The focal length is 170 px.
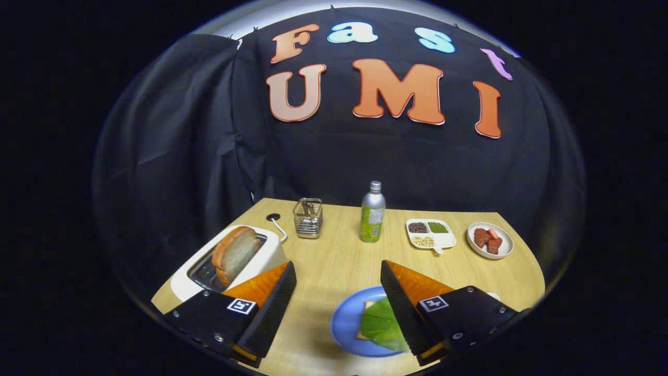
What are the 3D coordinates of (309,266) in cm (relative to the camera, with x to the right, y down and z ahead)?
(-7.4, 20.6, 39.3)

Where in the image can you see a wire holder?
(308, 218)

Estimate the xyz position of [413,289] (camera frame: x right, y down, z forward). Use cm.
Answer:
(4.9, 7.1, 8.8)

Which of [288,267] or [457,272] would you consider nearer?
[288,267]

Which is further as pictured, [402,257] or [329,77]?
[329,77]

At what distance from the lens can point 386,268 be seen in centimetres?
12.8

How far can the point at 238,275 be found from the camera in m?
0.172

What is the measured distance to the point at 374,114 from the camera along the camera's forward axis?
58.5 centimetres

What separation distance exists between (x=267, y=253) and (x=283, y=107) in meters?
0.740

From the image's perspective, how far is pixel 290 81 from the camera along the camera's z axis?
591 mm

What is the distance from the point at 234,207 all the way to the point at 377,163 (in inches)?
31.60

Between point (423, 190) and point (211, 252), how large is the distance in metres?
0.755

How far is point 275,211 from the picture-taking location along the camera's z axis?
649mm

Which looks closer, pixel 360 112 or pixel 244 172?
pixel 360 112

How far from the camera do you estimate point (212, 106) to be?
21.98 inches

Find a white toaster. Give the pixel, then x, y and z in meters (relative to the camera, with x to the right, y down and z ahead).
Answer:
(261,258), at (-0.110, 0.104, 0.210)

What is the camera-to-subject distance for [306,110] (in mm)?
651

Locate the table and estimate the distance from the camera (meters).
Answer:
(334, 250), 0.454 meters

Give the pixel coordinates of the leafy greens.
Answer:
(382, 324)

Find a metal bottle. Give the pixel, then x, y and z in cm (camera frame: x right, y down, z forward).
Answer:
(372, 219), at (9.0, 7.5, 44.5)

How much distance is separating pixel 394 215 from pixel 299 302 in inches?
19.19

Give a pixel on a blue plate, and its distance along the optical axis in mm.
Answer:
(344, 321), 228 mm

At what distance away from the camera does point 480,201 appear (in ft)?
2.018
